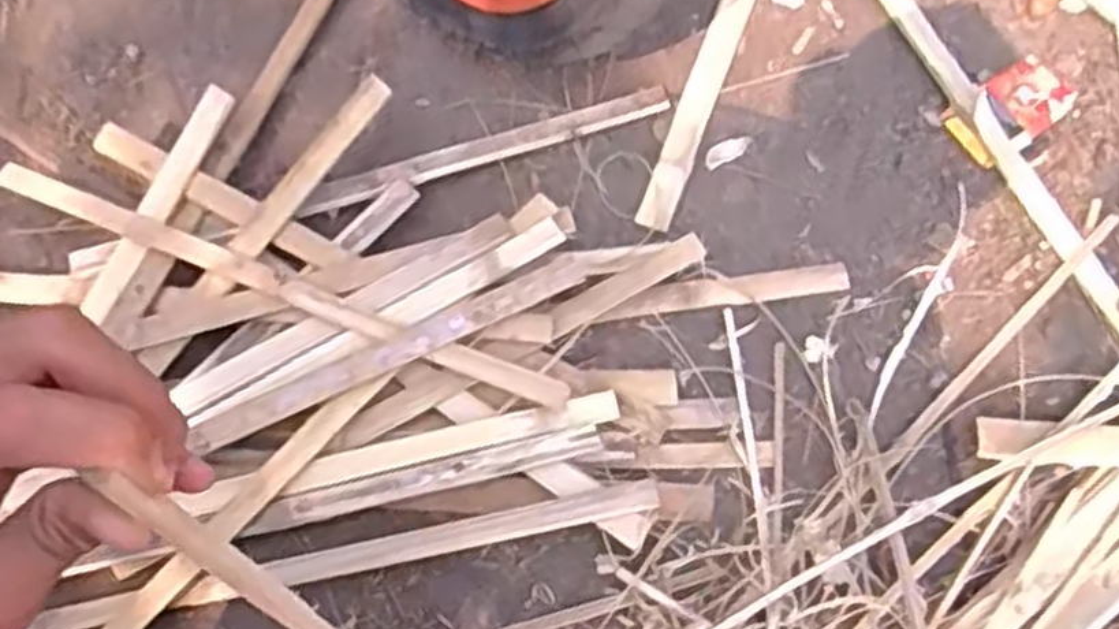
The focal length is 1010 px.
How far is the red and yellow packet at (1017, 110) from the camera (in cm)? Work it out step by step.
Endpoints: (962, 150), (1056, 74)
Physical span ≈ 10.6 cm
Apparent span = √((1056 - 962)² + (150 - 74)²) = 121 px
Distance from the camera = focal length × physical span / apparent span = 1010 × 10.6 / 121 = 88.5 cm
